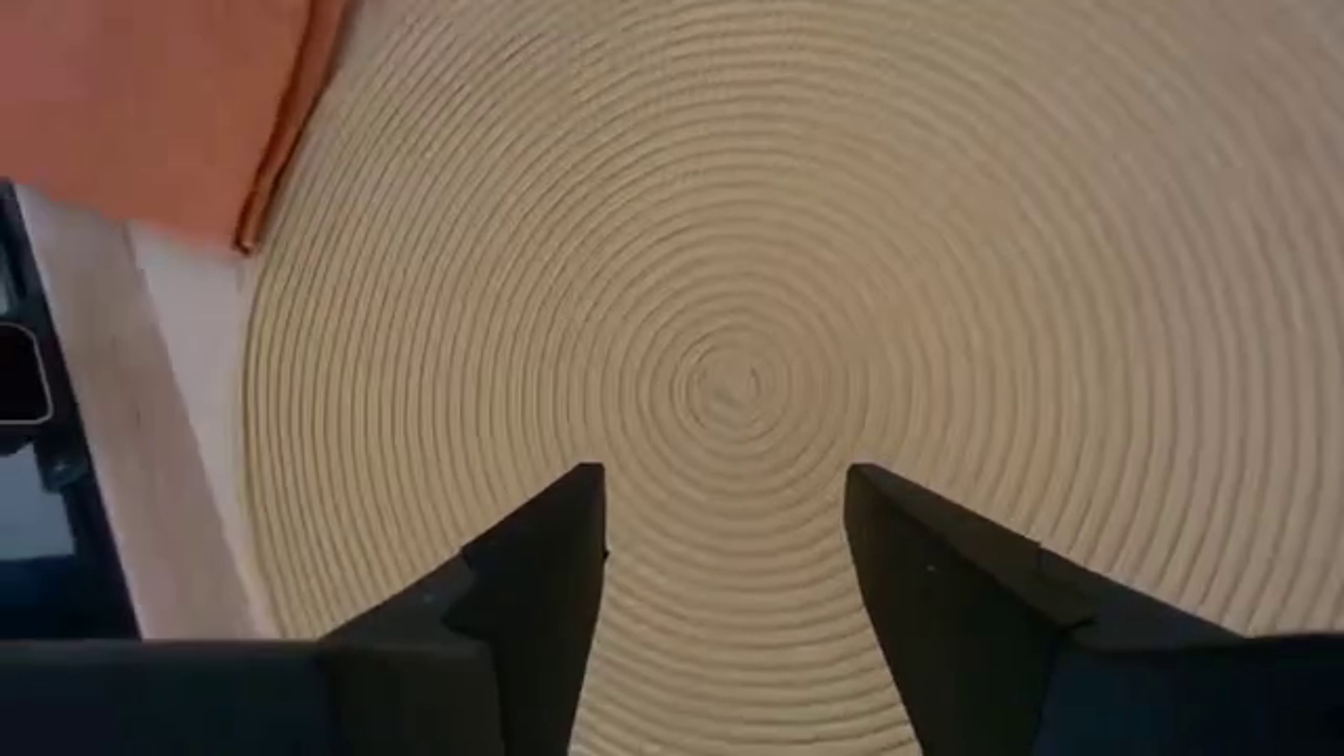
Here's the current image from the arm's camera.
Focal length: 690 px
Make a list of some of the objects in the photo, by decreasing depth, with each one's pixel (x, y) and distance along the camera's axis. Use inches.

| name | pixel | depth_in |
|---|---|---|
| orange cloth napkin | [187, 116] | 9.9 |
| round woven placemat | [1072, 274] | 7.2 |

